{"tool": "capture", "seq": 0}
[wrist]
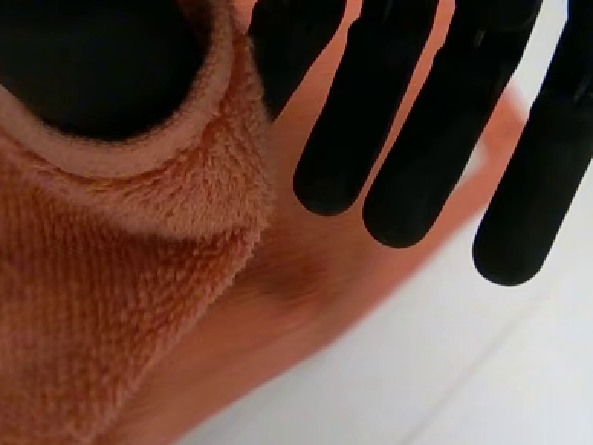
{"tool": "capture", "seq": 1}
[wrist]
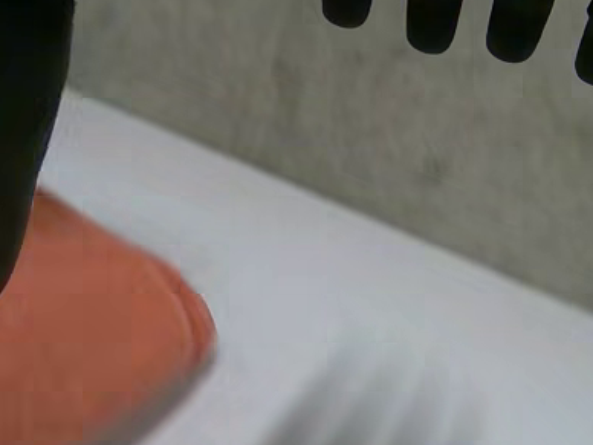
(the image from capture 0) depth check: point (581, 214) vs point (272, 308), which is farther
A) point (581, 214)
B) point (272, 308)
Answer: A
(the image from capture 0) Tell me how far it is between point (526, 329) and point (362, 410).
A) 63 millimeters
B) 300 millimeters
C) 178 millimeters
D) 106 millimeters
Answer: D
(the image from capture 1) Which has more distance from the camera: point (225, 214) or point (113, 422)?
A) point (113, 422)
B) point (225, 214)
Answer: B
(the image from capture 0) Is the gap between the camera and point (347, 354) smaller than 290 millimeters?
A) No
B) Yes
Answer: B
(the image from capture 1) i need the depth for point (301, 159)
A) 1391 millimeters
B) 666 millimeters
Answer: B
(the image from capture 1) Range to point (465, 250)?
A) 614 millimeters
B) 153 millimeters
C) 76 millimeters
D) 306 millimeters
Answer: A
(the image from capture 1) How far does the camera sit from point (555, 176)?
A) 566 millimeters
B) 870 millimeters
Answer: A
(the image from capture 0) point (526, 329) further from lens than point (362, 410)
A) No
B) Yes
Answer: B
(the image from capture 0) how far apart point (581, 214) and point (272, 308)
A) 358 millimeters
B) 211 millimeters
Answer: B
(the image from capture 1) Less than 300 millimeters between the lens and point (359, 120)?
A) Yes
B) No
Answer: B
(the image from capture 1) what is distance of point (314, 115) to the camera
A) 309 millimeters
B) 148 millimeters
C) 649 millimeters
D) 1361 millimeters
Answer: C
